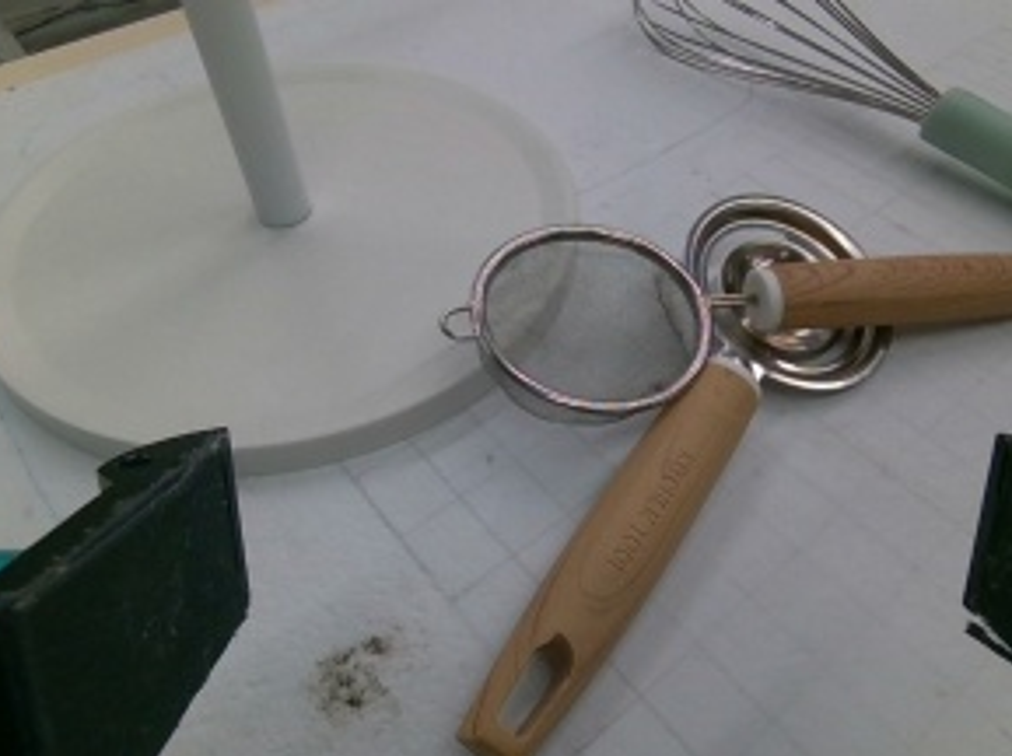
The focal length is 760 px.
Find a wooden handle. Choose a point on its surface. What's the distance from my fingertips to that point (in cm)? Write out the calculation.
Where the fingertips would meet: pixel (599, 461), depth ≈ 11.2 cm
Wooden handle: pixel (975, 288), depth ≈ 23.5 cm
Ahead = object depth - fingertip depth = 23.5 - 11.2 = 12.3 cm
Right of the fingertips ≈ 12.9 cm
Down from the fingertips ≈ -4.6 cm
Straight-line distance = √(ahead² + right² + down²) = √(12.3² + 12.9² + (-4.6)²) = 18.4 cm
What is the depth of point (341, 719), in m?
0.173
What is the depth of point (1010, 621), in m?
0.089
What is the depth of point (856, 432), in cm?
22.3
